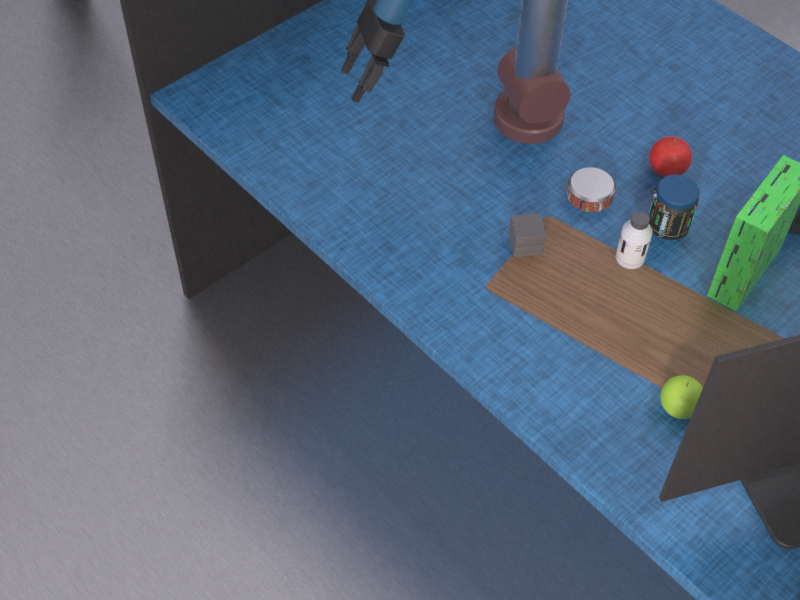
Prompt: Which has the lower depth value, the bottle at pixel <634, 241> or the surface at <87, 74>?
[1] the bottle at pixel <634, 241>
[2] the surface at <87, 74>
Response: [1] the bottle at pixel <634, 241>

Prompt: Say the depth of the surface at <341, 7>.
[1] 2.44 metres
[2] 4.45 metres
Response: [1] 2.44 metres

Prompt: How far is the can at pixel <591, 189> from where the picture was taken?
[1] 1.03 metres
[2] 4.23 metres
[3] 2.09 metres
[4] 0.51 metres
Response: [3] 2.09 metres

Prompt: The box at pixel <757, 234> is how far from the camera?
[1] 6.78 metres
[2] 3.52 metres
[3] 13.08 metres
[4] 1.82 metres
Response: [4] 1.82 metres

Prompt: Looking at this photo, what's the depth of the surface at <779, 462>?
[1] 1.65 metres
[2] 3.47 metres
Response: [1] 1.65 metres

